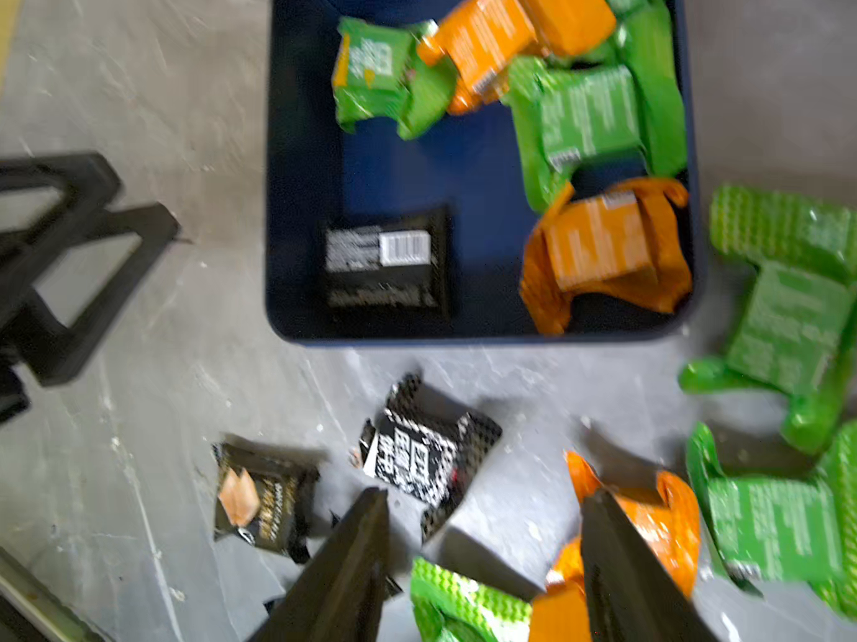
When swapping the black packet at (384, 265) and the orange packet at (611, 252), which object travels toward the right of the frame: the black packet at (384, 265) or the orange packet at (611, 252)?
the black packet

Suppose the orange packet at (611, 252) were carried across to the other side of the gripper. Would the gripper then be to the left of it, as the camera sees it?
no

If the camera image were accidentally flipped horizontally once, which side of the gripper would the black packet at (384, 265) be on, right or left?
right

